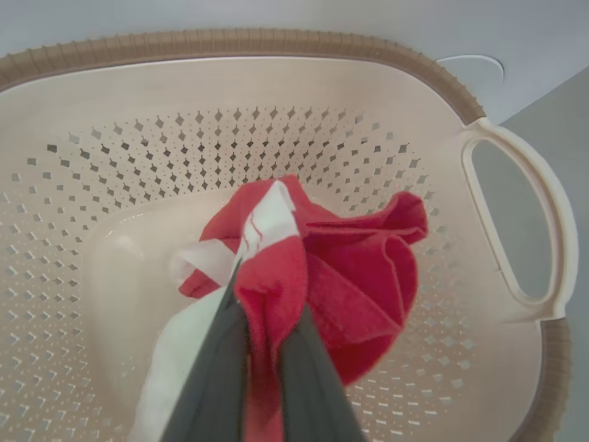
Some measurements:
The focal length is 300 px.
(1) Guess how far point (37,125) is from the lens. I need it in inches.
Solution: That's 6.2 inches.
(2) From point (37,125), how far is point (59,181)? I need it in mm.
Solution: It comes to 54 millimeters.
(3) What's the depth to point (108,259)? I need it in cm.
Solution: The depth is 24.3 centimeters.
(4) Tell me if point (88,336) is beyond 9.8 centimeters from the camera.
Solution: Yes
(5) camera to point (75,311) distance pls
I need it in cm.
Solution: It's roughly 22.2 centimeters from the lens.
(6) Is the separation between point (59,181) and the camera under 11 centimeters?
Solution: No
